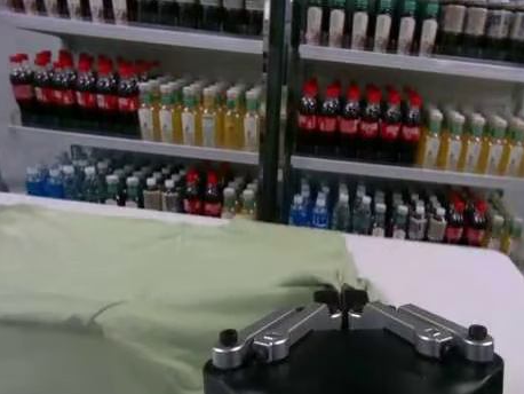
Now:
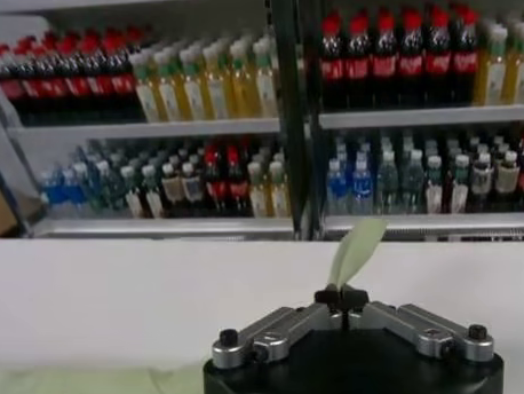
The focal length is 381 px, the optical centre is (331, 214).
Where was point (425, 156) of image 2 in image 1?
[373, 202]
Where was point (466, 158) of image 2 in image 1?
[405, 208]
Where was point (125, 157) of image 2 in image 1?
[110, 167]
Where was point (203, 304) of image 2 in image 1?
[206, 250]
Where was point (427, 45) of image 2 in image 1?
[383, 115]
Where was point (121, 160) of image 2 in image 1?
[107, 169]
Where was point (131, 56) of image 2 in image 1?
[139, 83]
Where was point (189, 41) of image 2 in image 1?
[190, 80]
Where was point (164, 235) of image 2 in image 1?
hidden
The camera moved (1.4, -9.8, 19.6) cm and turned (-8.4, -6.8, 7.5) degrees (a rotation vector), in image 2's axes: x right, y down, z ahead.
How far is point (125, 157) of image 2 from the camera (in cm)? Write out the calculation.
In image 1: (110, 167)
Lens distortion: small
Corrected for the turn = (110, 167) rotated by (8.4, 6.8, -7.5) degrees = (155, 139)
Shift in x = 155 - 125 = 30 px
Pixels from centre = 155 - 331 = -176 px
Depth = (focal length * move right - pixels from centre * move ahead) / shift = (381 * 1.4 - (-176) * 19.6) / 30 = (533.4 - (-3449.6)) / 30 = 3983 / 30 = 132.8 cm
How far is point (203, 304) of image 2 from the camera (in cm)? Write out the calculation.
In image 1: (206, 250)
Lens distortion: small
Corrected for the turn = (206, 250) rotated by (8.4, 6.8, -7.5) degrees = (257, 206)
Shift in y = 206 - 304 = -98 px
Pixels from centre = 206 - 214 = -8 px
Depth = (focal length * move down - pixels from centre * move ahead) / shift = (381 * (-9.8) - (-8) * 19.6) / (-98) = (-3733.8 - (-156.8)) / (-98) = -3577 / (-98) = 36.5 cm
